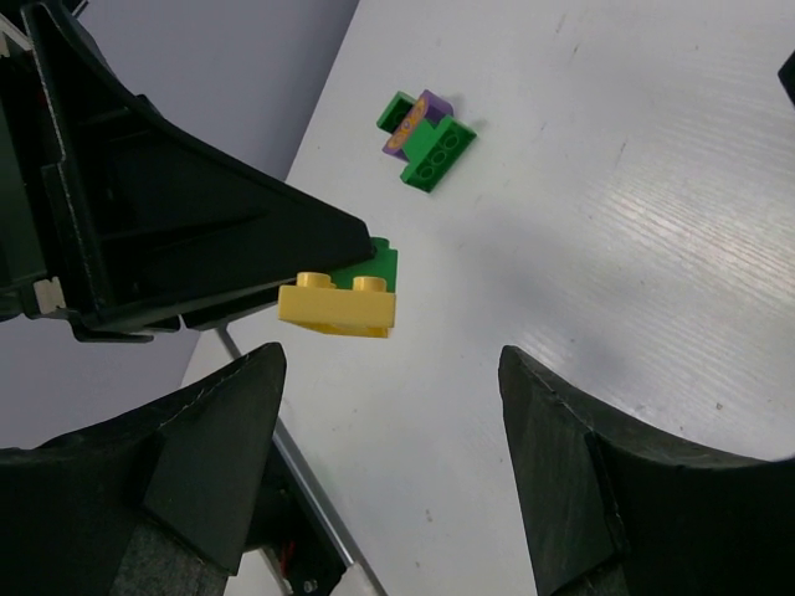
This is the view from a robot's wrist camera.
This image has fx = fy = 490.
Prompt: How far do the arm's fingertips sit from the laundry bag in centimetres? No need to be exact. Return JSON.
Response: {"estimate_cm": null}

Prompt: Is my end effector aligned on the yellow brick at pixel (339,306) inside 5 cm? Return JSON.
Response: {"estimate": true}

